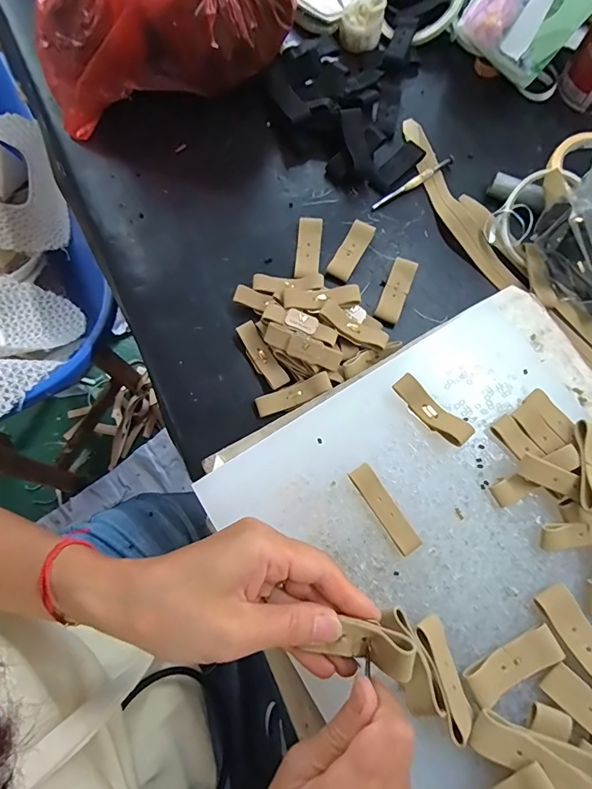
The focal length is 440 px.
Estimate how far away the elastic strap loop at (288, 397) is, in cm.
34.2
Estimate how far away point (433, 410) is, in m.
0.291
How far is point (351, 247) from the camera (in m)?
0.384
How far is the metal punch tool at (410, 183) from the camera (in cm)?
41.2
